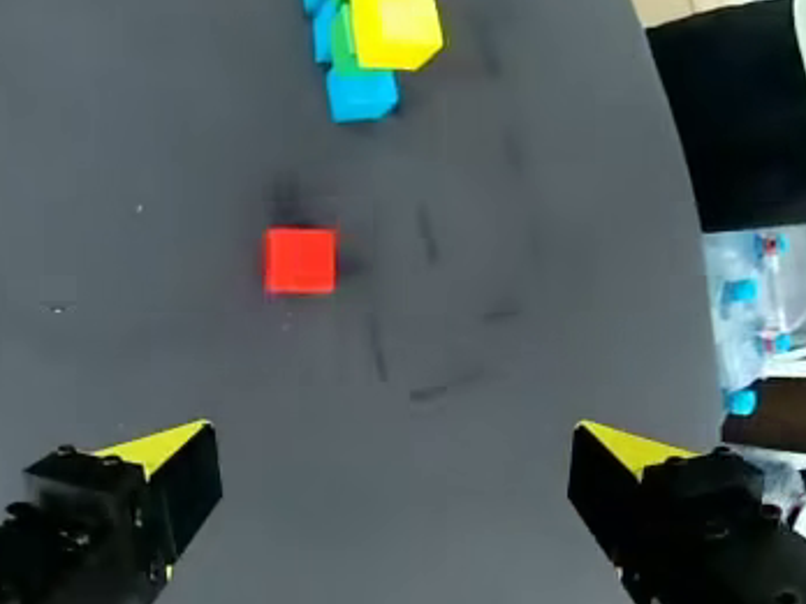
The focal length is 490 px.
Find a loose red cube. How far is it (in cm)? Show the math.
Pixel: (299, 260)
Endpoints: (265, 260), (336, 260)
Apparent size = 336 - 265 = 71 px
Actual size ≈ 3.5 cm
Distance from the camera = focal length * actual size / apparent size = 490 * 3.5 / 71 = 24.2 cm
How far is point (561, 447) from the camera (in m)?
0.32
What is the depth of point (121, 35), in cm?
22.4
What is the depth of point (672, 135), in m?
0.42
